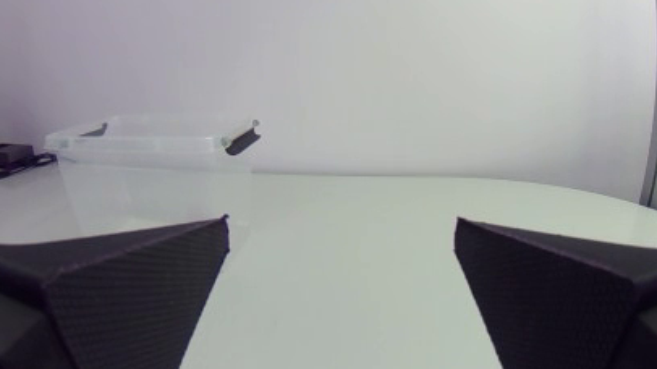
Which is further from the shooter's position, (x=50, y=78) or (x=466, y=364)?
(x=50, y=78)

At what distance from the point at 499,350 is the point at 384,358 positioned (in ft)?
0.837

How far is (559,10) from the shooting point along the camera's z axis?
0.616 meters

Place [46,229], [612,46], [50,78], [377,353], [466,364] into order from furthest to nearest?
[50,78] > [612,46] > [46,229] > [377,353] > [466,364]

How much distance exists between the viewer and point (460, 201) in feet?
2.095

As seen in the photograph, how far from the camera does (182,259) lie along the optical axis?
0.080 m

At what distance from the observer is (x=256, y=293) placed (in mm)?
407

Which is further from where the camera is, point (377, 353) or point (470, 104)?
point (470, 104)

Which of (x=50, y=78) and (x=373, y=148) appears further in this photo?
(x=50, y=78)

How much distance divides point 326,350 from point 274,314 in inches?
2.96

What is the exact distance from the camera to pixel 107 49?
2.625ft

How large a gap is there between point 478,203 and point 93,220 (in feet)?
2.046

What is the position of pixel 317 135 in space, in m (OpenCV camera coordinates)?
(-0.023, -0.107, 0.799)

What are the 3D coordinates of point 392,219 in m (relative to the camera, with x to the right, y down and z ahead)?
(0.102, 0.057, 0.585)

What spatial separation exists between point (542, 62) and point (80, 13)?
1191 mm

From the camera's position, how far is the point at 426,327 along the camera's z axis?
0.342 metres

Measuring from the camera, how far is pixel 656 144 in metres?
0.503

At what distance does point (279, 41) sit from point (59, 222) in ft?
1.908

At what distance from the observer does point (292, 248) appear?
1.664 ft

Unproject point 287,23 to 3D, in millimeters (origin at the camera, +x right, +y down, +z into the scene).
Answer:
(-90, -336, 718)

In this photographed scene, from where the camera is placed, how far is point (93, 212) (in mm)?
434

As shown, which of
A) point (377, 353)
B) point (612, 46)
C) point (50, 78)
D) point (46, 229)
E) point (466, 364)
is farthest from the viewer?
point (50, 78)

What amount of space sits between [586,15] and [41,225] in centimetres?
119.6
